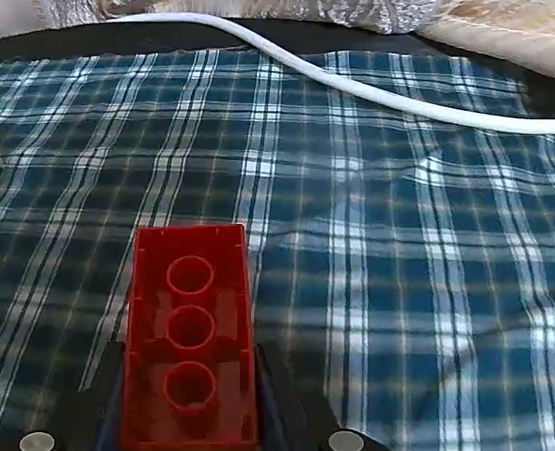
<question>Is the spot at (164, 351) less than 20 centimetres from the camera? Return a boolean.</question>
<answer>True</answer>
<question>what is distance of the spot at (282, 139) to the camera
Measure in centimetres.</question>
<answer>21 centimetres</answer>
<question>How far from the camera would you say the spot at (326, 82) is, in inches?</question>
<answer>9 inches</answer>
